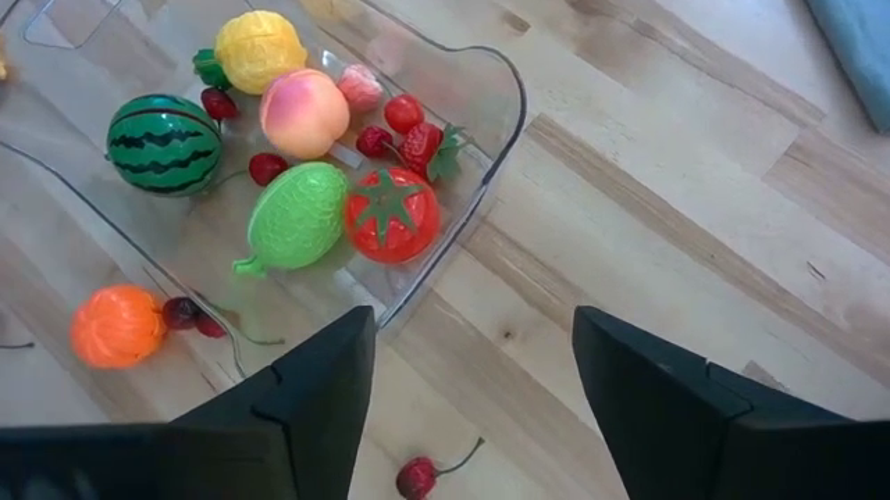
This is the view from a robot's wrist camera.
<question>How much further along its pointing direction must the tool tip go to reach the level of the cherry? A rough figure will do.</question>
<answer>about 10 cm</answer>
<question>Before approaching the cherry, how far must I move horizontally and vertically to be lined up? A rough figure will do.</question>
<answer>left by 3 cm and down by 15 cm</answer>
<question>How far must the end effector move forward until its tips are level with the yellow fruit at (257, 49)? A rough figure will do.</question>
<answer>about 21 cm</answer>
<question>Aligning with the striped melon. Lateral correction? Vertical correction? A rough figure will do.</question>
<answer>left by 17 cm and up by 2 cm</answer>
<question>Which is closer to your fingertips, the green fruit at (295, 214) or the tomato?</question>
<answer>the tomato</answer>
